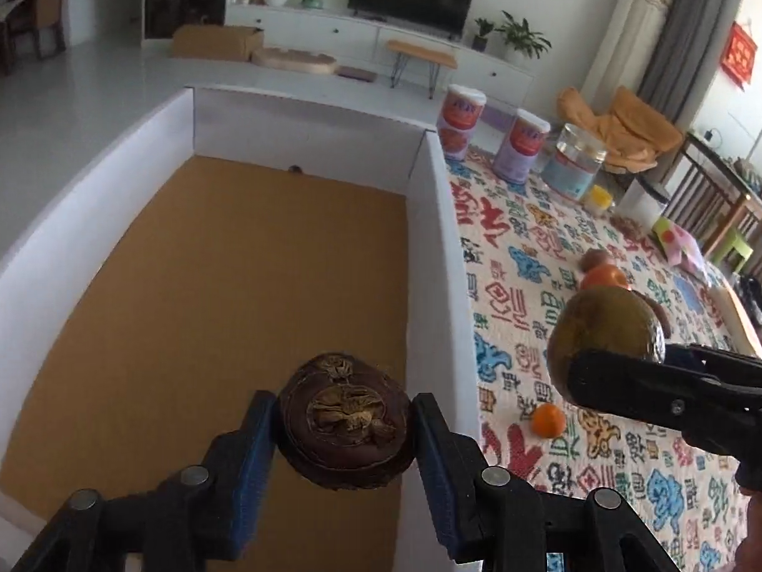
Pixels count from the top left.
Starting from the dark shrivelled fruit located at (x=345, y=415), which way in the image do you go to reach the orange located at (x=608, y=274): up or down?

up

Quick one: is the orange located at (x=608, y=274) closer to the lens than the dark shrivelled fruit located at (x=345, y=415), or farther?

farther

If the dark shrivelled fruit located at (x=345, y=415) stays put, which way does the orange located at (x=608, y=274) go to reach it, right or left?

left

Is the width of the dark shrivelled fruit located at (x=345, y=415) small enough for fingers that open to 20 millimeters?

no

